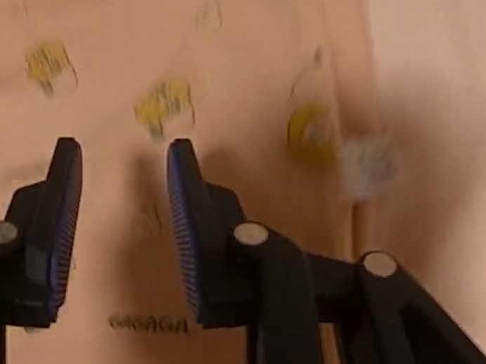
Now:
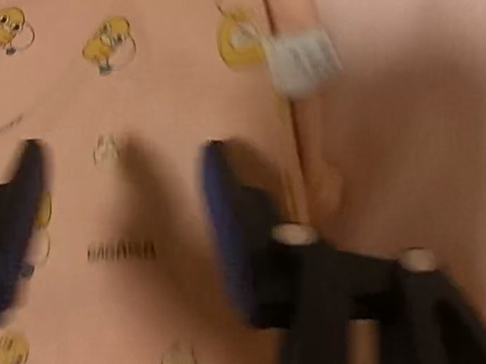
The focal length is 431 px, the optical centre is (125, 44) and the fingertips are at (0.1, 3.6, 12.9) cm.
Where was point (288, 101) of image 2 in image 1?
[352, 205]
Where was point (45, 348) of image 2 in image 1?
out of view
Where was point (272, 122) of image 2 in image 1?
[332, 222]
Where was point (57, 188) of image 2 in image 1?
[83, 253]
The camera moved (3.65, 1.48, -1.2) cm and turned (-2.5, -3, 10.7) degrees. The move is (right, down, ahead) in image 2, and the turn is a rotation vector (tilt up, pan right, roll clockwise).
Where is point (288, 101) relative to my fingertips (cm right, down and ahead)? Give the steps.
Match in image 1: (352, 205)
Lens distortion: too large to triangulate
Estimated depth ≈ 13.6 cm
Right of the camera ≈ 5.4 cm
Down from the camera ≈ 1.9 cm
From the fingertips = (right, down, depth) − fingertips = (5.4, 1.9, 13.6) − (0.1, 3.6, 12.9) = (5.3, -1.7, 0.7) cm
Would the fingertips close on that exact spot? no
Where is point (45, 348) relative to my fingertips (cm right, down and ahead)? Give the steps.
Match in image 1: out of view, so can't triangulate
Estimated depth ≈ 14.8 cm
Right of the camera ≈ -3.4 cm
Down from the camera ≈ 13.0 cm
From the fingertips = (right, down, depth) − fingertips = (-3.4, 13.0, 14.8) − (0.1, 3.6, 12.9) = (-3.5, 9.4, 1.9) cm
Would the fingertips close on that exact spot? no
